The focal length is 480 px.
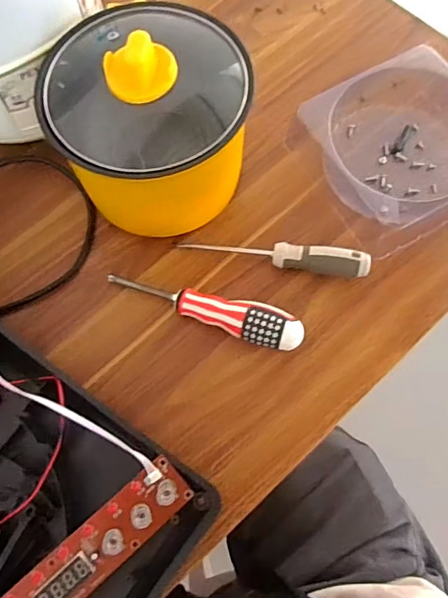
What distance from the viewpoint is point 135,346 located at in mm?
439

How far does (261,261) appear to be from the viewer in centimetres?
45.8

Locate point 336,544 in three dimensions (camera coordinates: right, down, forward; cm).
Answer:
(12.0, 26.3, 50.8)

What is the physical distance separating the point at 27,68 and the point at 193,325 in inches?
10.46

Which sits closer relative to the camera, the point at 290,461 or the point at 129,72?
the point at 129,72

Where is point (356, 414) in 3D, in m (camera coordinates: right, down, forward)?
(0.193, 0.169, 0.698)

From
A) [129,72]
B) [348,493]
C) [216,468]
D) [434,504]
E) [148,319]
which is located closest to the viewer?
[129,72]

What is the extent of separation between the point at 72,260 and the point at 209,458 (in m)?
0.229

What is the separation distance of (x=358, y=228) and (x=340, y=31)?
0.257 m

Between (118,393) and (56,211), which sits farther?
(56,211)

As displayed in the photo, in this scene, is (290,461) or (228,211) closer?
(290,461)

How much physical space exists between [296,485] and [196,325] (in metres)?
0.242

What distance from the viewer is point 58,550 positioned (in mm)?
329

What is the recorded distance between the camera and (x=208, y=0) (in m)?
0.586

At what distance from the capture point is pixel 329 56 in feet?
1.809

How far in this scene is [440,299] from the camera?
443mm

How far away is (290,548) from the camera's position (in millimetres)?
508

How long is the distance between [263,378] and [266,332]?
0.159 feet

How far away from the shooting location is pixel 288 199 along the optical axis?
0.485 m

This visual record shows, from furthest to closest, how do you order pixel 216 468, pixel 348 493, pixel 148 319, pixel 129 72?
pixel 348 493 → pixel 148 319 → pixel 216 468 → pixel 129 72

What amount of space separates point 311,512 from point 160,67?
468 mm

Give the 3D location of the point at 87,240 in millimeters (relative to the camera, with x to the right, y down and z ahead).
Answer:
(-135, -58, 471)

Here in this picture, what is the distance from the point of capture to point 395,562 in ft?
1.646
